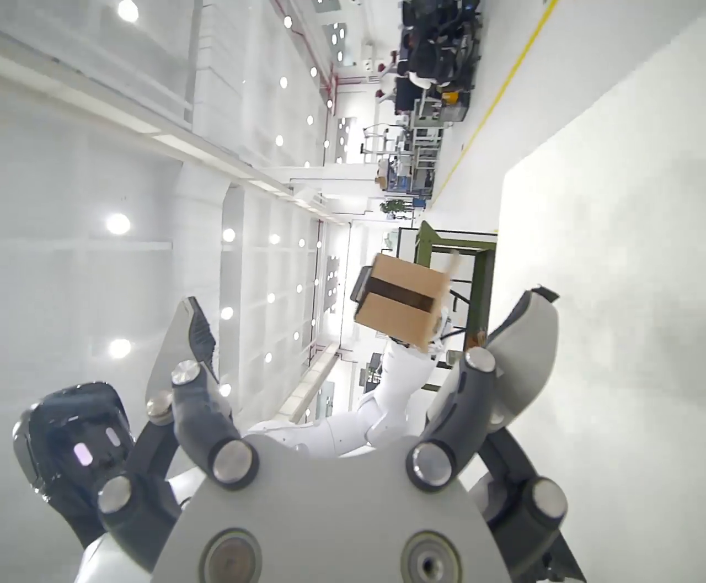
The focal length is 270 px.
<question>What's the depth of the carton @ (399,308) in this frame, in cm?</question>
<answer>approx. 28.3 centimeters</answer>
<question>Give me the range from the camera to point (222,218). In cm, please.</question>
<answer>approx. 515.2 centimeters</answer>
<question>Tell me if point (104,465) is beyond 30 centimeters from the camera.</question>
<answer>yes</answer>
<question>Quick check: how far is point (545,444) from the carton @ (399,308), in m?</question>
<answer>approx. 0.366 meters</answer>
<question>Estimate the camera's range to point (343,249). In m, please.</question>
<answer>approx. 6.935 meters</answer>
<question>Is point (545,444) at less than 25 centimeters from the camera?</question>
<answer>no</answer>
